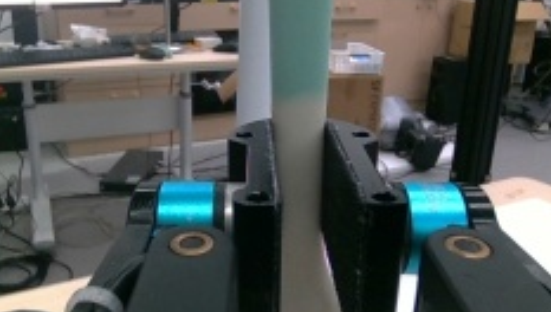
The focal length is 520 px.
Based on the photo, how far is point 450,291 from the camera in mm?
64

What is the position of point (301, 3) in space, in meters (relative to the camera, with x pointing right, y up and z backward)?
(0.004, 0.026, -0.086)

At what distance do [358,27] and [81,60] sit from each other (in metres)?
1.867

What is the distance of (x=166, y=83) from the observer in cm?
256.4

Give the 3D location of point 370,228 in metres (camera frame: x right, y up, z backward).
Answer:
(0.014, -0.011, -0.078)

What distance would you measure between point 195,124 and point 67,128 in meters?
0.867

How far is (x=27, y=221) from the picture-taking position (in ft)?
6.123

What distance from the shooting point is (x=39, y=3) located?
61.22 inches

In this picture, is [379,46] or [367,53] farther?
[379,46]

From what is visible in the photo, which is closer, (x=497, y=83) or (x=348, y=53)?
(x=497, y=83)

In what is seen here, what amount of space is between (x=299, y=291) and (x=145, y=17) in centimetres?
251.4

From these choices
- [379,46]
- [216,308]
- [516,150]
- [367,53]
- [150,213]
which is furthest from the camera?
[379,46]

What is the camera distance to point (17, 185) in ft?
7.104

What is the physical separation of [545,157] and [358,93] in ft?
4.337

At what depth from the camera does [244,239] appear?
7.8 centimetres

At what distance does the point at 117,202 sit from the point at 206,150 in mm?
690

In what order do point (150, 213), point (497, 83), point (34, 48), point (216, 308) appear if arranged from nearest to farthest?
point (216, 308) < point (150, 213) < point (497, 83) < point (34, 48)

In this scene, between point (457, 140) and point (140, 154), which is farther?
point (140, 154)

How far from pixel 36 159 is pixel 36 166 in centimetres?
2.9

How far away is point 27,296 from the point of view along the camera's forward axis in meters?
0.450

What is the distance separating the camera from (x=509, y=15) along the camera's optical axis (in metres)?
1.296

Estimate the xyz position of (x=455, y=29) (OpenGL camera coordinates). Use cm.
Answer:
(111.1, 78.9, -322.7)

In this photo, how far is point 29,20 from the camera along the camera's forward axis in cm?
163.7
